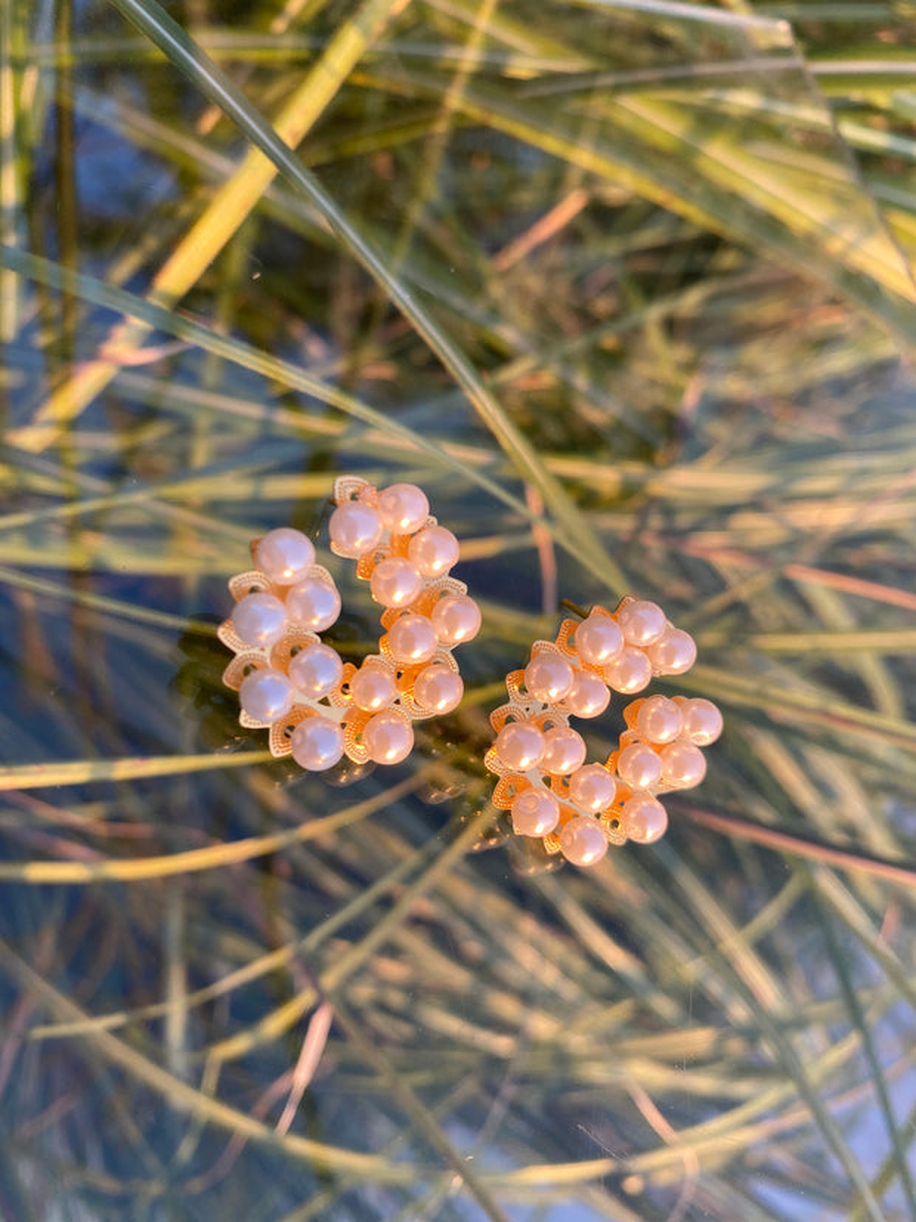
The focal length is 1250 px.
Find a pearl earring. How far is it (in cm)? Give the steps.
Location: (312, 603)
Opposite edges: (288, 754), (418, 488)
Apparent size = sqrt((418 - 288)^2 + (754 - 488)^2) = 296 px
Actual size: about 3.5 cm
Depth = focal length * actual size / apparent size = 1250 * 3.5 / 296 = 14.8 cm
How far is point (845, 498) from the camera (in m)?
0.196
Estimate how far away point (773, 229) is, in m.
0.187
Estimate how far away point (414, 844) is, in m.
0.162
